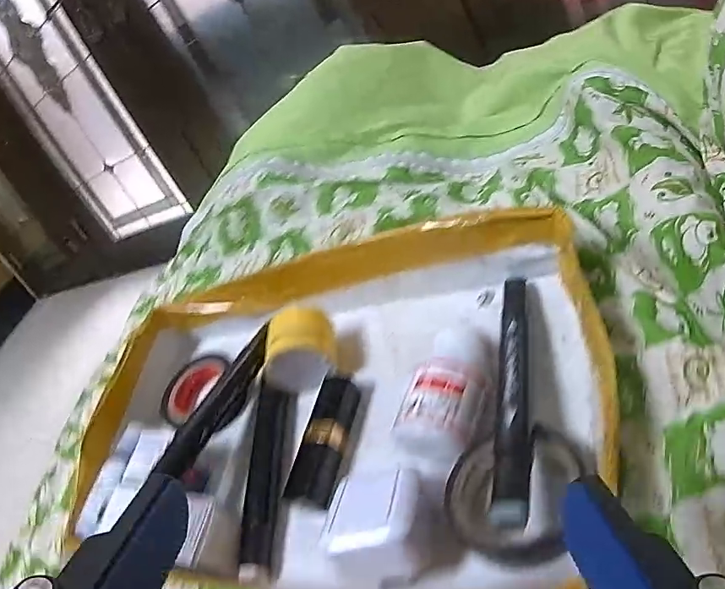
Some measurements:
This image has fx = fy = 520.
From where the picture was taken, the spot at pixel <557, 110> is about 13.5in away.
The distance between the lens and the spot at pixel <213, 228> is 16.4in.
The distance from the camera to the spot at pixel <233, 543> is 8.9in.
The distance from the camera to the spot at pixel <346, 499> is 7.8in.
